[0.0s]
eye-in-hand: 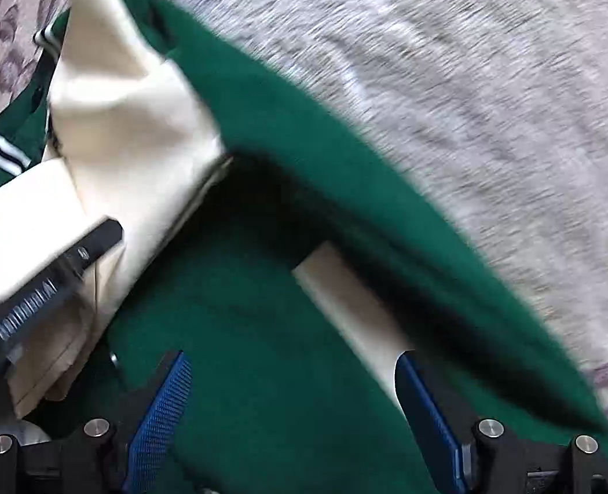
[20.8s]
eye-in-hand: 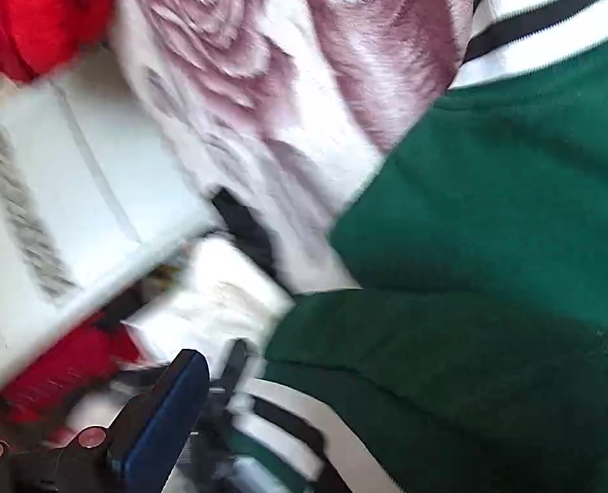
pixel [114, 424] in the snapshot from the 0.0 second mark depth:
6.9 cm.
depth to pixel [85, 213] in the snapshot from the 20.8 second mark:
118.5 cm.
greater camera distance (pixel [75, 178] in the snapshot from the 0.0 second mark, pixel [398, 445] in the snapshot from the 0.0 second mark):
Pixel [75, 178] in the snapshot from the 0.0 second mark.
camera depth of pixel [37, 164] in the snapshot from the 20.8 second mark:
114.6 cm.
